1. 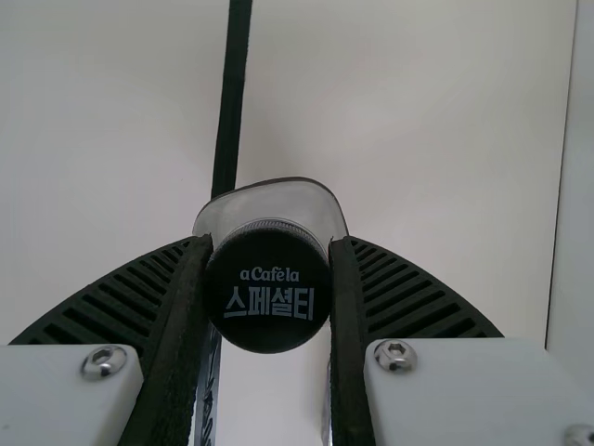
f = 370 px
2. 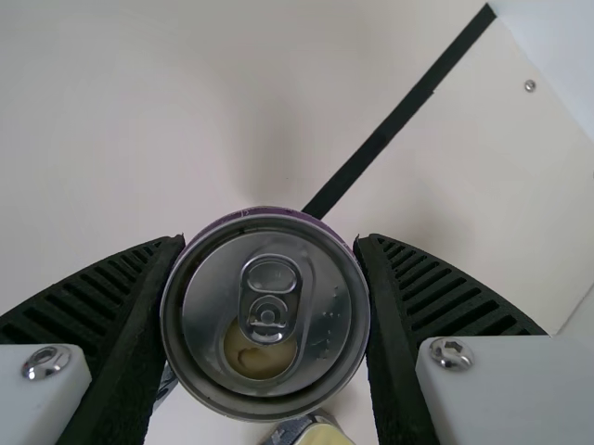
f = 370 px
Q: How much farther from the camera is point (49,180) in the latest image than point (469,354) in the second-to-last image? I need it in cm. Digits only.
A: 21.4
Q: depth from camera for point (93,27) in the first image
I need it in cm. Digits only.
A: 30.9
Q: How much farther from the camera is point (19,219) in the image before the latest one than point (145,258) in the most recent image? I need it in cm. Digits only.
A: 20.3
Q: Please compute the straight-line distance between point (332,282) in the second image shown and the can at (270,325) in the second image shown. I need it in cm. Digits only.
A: 1.9
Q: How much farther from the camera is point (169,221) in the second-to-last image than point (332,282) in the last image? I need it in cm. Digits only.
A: 22.1
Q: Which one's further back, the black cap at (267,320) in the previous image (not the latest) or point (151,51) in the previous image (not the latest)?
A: point (151,51) in the previous image (not the latest)
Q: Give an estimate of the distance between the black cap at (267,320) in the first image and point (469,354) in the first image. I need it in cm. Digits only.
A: 5.6
